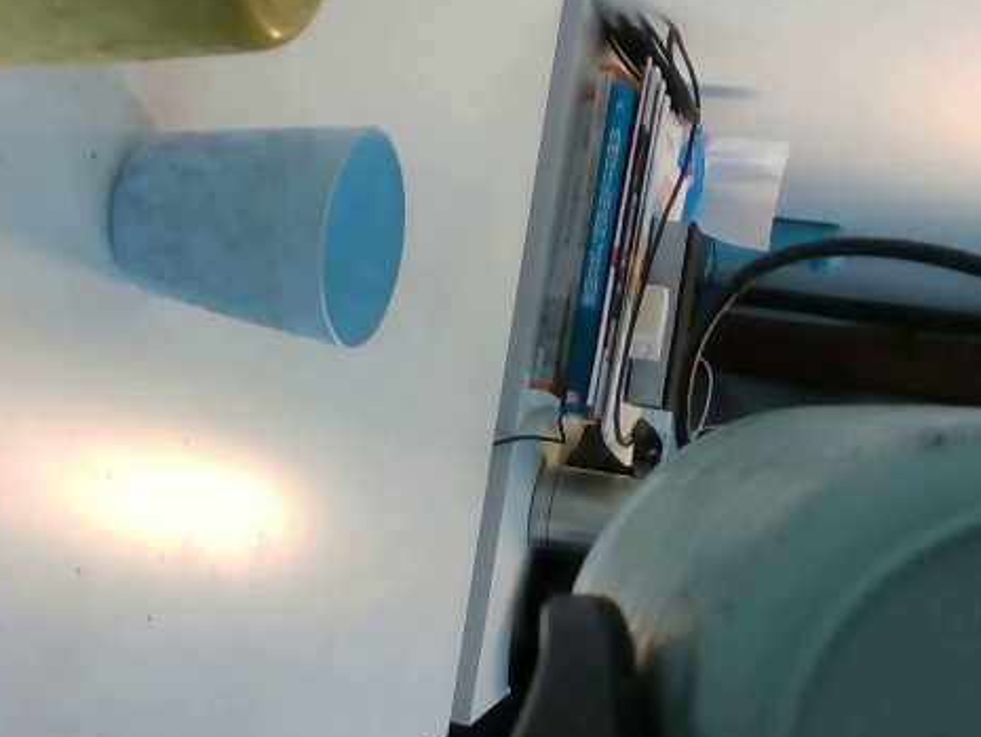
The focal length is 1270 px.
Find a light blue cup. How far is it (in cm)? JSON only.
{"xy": [271, 229], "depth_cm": 42.1}
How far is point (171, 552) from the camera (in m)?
0.53
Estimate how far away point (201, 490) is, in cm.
55.1
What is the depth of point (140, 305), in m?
0.48
